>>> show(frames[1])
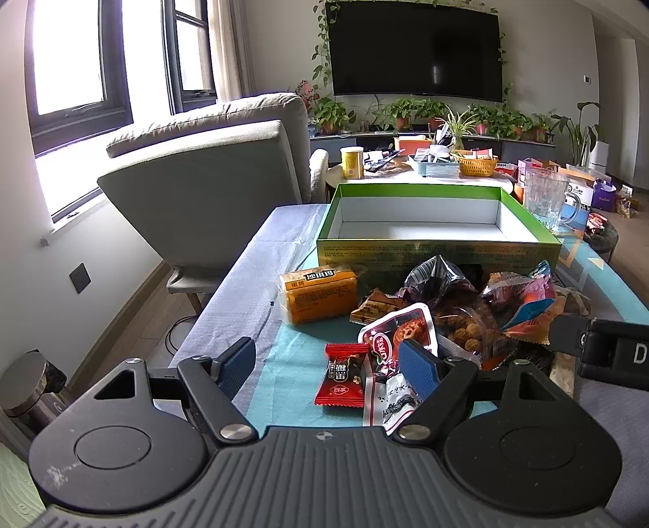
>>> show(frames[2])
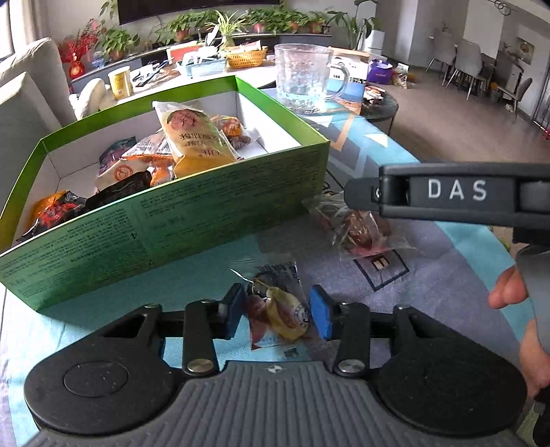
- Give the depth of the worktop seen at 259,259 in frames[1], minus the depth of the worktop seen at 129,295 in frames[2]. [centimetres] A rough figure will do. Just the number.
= 26
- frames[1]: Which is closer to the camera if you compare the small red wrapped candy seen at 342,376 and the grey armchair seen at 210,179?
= small red wrapped candy
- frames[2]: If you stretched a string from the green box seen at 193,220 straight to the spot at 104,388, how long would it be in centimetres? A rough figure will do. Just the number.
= 13
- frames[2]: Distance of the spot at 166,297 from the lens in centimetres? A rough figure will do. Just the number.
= 16
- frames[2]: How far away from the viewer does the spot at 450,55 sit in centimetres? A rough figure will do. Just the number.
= 237
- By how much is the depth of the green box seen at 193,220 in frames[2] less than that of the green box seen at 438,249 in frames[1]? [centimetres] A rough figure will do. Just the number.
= 12
